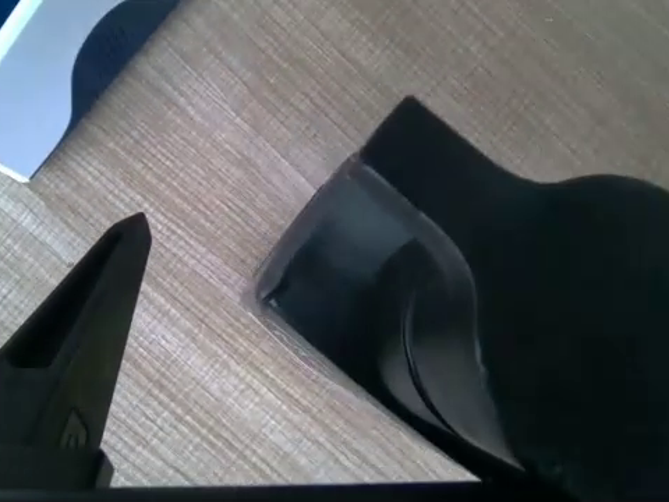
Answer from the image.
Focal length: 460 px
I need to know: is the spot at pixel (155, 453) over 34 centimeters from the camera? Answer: No
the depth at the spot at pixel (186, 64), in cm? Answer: 17.9 centimeters
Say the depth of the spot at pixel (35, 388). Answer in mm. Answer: 69 millimeters
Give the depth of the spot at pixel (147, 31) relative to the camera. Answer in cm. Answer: 15.8 centimeters
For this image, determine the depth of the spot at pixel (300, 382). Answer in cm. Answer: 18.8 centimeters
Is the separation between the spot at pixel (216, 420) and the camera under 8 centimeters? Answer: No
